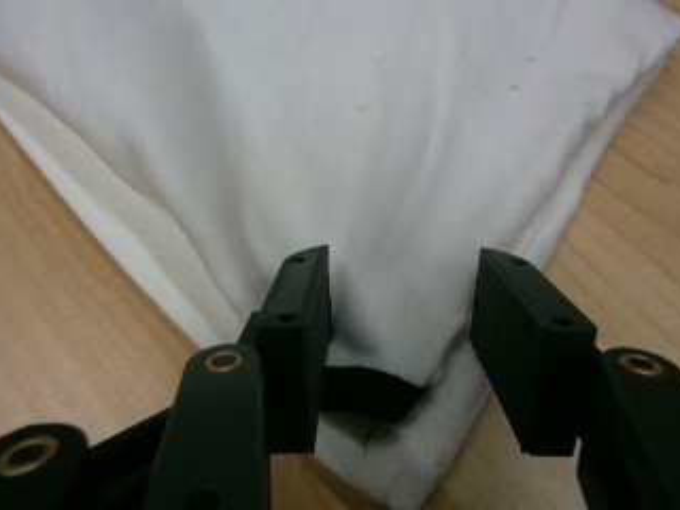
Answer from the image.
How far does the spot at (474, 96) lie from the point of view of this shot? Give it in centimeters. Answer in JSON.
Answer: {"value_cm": 13.8}
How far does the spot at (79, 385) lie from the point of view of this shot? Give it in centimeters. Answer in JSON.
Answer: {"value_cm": 10.5}
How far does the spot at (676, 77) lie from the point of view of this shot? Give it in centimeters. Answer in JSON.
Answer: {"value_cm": 15.7}
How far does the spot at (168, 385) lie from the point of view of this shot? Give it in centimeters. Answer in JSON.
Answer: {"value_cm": 10.5}
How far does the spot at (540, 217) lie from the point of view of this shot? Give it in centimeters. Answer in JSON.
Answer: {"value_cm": 11.4}
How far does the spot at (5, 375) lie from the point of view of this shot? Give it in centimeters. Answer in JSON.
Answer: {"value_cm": 10.5}
